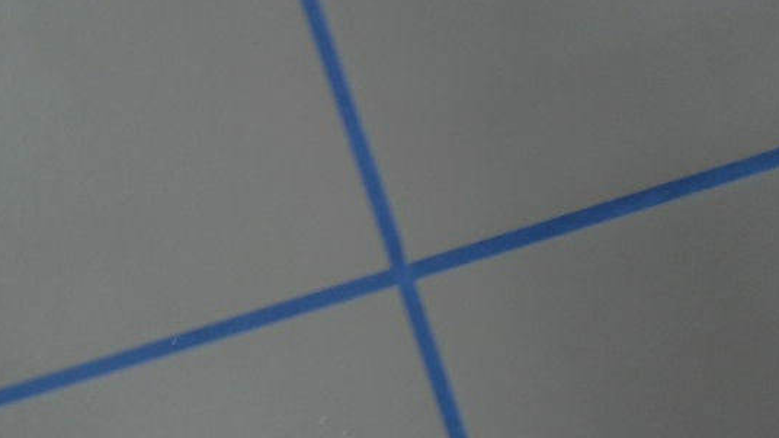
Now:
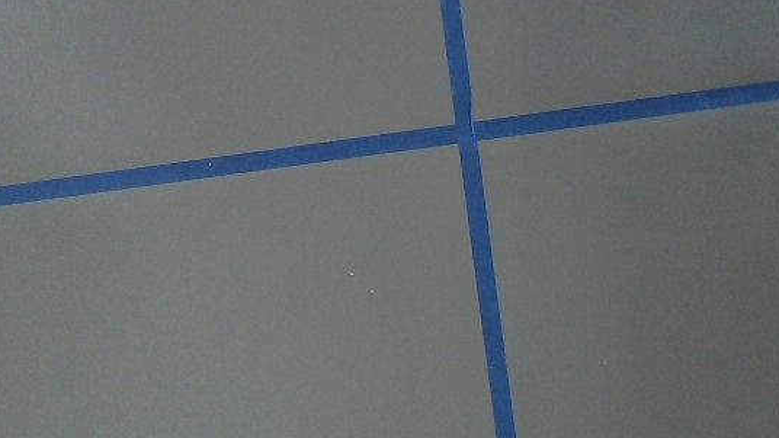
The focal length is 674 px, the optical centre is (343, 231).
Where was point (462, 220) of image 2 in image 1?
[414, 356]
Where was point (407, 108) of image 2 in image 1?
[344, 260]
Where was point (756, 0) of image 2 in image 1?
[652, 105]
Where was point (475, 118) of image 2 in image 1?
[409, 260]
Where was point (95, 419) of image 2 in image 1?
out of view
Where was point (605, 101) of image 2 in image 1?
[527, 223]
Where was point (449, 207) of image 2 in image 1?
[400, 346]
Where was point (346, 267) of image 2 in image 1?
[314, 417]
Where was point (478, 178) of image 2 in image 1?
[422, 314]
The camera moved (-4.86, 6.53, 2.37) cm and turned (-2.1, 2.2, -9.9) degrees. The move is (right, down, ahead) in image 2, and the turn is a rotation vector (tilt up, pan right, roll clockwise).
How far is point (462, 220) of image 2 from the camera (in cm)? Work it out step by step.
Match in image 1: (414, 356)
Lens distortion: small
With the camera's turn undone = (414, 356) rotated by (2.1, -2.2, 9.9) degrees = (367, 338)
Shift in y = 338 - 220 = 118 px
Pixels from centre = 338 - 231 = 107 px
Depth = (focal length · move down - pixels from centre · move ahead) / shift = (674 · 6.53 - 107 · 2.37) / 118 = (4401.22 - 253.59) / 118 = 4147.63 / 118 = 35.1 cm
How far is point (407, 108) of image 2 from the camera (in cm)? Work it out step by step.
Match in image 1: (344, 260)
Lens distortion: small
With the camera's turn undone = (344, 260) rotated by (2.1, -2.2, 9.9) degrees = (315, 233)
Shift in y = 233 - 108 = 125 px
Pixels from centre = 233 - 231 = 2 px
Depth = (focal length · move down - pixels from centre · move ahead) / shift = (674 · 6.53 - 2 · 2.37) / 125 = (4401.22 - 4.74) / 125 = 4396.48 / 125 = 35.2 cm
